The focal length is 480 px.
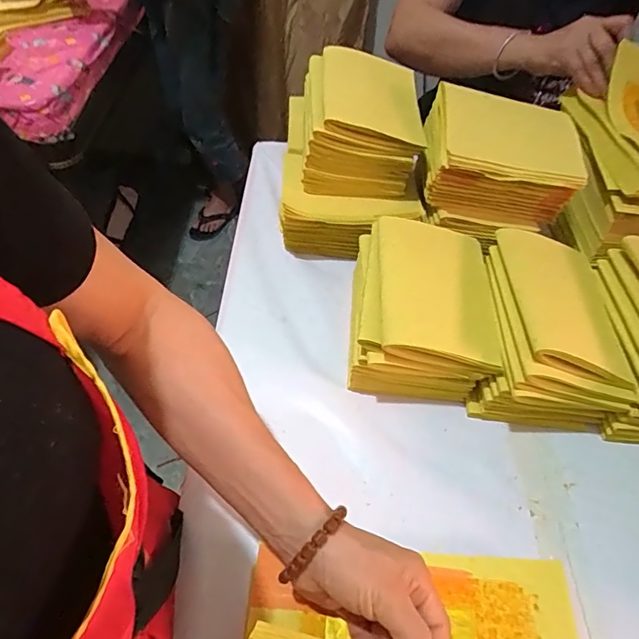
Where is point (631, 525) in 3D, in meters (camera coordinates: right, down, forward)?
(0.272, 0.179, 0.415)

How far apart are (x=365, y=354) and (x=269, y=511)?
0.569 ft

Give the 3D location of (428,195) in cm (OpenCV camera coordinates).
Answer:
(12.7, -14.4, 55.5)

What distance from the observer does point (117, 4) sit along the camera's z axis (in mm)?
1259

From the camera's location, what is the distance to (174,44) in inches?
57.14

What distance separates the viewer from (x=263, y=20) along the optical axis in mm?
1590

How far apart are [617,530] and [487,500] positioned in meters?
0.112

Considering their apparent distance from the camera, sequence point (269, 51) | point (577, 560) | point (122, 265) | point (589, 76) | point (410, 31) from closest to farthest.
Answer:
point (122, 265), point (577, 560), point (589, 76), point (410, 31), point (269, 51)

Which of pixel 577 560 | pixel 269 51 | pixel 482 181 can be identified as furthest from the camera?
pixel 269 51

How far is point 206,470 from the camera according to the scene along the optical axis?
1.052ft

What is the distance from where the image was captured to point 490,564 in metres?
0.365

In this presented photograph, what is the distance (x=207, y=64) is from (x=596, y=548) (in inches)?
61.63

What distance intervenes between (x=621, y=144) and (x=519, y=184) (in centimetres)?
13.1

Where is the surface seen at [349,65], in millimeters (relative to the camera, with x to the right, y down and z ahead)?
(38, -325, 610)

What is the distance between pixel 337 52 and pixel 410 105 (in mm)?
115

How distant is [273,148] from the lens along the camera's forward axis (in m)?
0.741

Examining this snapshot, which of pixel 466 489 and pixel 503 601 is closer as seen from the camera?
pixel 503 601

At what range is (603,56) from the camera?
61.7 cm

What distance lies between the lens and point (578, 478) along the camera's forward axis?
0.437 m

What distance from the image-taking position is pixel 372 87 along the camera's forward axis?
2.023 ft

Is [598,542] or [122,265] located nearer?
[122,265]

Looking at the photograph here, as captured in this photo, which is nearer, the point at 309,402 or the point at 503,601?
the point at 503,601

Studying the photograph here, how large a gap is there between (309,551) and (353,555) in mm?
27
